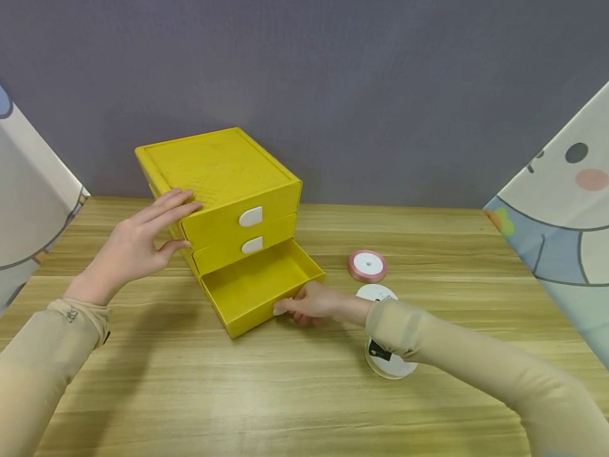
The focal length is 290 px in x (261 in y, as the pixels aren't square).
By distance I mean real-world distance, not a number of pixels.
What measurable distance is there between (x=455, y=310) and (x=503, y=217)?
339 mm

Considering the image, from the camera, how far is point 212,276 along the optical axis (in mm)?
546

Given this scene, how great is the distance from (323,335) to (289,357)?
67mm

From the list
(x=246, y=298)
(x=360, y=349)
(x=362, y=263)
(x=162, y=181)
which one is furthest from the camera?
(x=362, y=263)

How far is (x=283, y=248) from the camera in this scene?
0.59 meters

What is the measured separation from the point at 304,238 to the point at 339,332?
0.735 feet

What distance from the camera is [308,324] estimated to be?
483mm

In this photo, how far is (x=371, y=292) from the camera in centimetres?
53.3

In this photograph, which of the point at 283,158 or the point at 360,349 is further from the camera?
the point at 283,158

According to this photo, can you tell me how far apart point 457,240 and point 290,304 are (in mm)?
468

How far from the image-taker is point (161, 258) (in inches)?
13.52

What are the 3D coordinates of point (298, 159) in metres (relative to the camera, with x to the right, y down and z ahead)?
(-0.013, -0.158, 0.590)

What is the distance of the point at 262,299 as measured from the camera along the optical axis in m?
0.52

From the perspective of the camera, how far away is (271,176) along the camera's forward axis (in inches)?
17.18

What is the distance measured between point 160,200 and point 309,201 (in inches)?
15.76

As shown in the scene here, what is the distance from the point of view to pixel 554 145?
597mm

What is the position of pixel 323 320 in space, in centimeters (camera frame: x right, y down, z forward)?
(3.3, 17.1, 48.3)

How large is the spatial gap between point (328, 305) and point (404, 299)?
0.748ft

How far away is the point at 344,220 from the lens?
2.238 feet

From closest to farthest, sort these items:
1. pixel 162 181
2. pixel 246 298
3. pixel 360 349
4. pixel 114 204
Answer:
pixel 162 181 < pixel 360 349 < pixel 246 298 < pixel 114 204

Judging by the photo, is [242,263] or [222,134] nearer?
[222,134]

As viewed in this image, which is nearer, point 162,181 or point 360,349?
point 162,181

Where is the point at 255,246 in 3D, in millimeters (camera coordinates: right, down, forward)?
(-82, 33, 472)
